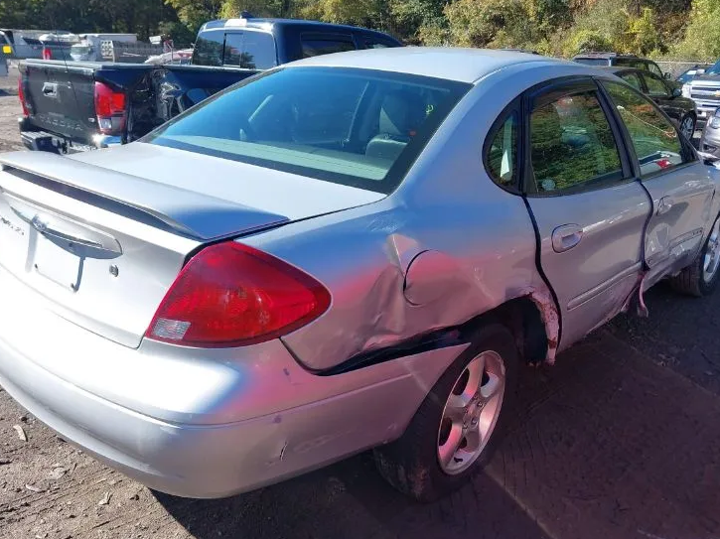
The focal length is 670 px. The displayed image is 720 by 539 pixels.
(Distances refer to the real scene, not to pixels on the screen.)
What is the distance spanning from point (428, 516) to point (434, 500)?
65mm

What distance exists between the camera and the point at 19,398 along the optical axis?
7.89 ft

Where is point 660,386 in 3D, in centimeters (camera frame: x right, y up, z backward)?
(165, -64, -372)

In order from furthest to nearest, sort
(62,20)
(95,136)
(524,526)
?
(62,20) → (95,136) → (524,526)

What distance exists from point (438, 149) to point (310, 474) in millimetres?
1443

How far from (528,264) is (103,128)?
4288mm

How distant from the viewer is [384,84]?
3.04 metres

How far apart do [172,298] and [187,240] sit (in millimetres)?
174

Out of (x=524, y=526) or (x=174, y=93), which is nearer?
(x=524, y=526)

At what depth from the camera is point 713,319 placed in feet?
15.3

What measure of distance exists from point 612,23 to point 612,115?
89.7 ft

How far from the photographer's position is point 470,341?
253 centimetres

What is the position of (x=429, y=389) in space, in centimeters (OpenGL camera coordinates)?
(25, -43, -243)

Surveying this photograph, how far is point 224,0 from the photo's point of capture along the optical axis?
4520 centimetres

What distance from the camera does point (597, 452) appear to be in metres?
3.11

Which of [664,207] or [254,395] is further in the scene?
[664,207]

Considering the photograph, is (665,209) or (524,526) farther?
(665,209)

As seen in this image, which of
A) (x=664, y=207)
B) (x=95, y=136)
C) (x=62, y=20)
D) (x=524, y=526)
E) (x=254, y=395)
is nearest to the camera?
(x=254, y=395)

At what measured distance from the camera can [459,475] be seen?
2767 millimetres

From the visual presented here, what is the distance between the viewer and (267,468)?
79.2 inches

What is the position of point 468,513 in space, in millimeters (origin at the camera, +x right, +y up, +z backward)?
(427, -964, -2679)

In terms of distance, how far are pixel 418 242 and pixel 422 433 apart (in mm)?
706

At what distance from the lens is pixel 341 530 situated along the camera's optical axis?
2554mm
